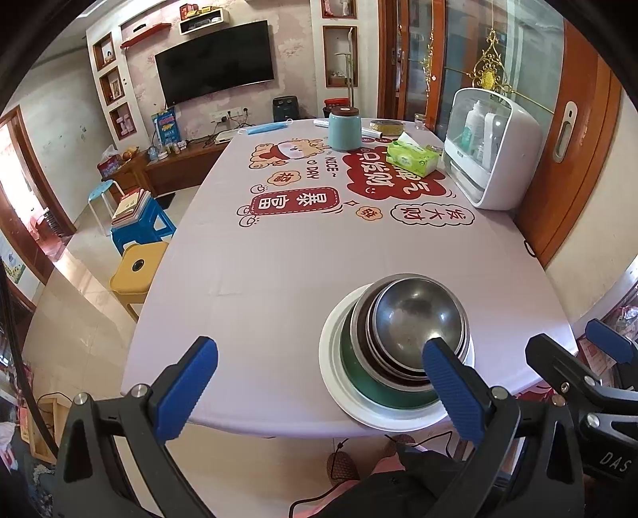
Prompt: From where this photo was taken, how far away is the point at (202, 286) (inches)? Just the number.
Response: 16.6

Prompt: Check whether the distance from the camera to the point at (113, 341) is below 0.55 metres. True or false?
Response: false

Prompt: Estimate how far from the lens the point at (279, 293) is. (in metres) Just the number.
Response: 0.403

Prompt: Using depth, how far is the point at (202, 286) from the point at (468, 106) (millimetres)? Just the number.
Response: 791

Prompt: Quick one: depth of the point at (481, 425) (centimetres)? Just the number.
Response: 5.7

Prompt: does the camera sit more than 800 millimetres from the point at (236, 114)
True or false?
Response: true

